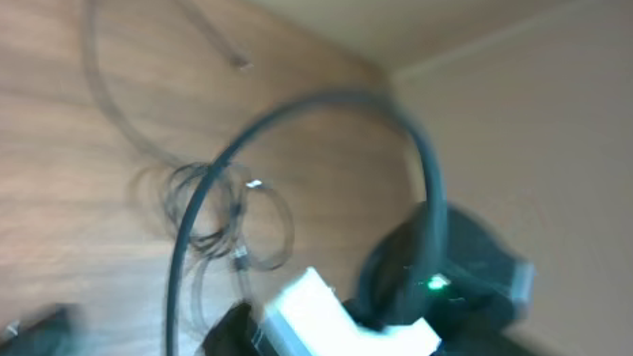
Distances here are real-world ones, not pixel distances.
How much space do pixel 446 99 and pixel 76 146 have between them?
0.79 m

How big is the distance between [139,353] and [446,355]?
12.03 inches

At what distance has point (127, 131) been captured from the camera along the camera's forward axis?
0.46m

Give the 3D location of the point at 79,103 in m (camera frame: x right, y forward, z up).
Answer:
(-0.240, 0.424, 0.075)

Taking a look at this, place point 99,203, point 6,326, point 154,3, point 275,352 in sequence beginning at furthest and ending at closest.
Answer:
point 154,3
point 99,203
point 6,326
point 275,352

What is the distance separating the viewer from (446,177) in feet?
3.24

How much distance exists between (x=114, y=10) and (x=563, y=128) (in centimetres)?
79.6

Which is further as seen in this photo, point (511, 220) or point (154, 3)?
point (511, 220)

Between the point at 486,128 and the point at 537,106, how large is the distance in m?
0.10

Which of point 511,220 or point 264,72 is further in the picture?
point 511,220

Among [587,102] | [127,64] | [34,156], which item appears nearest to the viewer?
[34,156]

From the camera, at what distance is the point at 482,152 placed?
94.4 centimetres

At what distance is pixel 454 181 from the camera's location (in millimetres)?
973

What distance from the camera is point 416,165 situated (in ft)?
3.42

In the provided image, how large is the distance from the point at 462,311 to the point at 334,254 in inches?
19.28

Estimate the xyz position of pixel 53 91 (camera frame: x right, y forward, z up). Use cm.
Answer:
(-25.7, 40.6, 8.5)

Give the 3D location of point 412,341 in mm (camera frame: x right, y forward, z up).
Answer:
(50, 237, -86)

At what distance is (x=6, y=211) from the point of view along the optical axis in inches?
13.76

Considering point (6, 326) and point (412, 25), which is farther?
point (412, 25)

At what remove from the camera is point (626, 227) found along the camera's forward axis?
2.632ft

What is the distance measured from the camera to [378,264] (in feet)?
0.81

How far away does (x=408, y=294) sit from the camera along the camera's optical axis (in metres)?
0.22

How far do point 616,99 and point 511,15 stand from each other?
241 mm
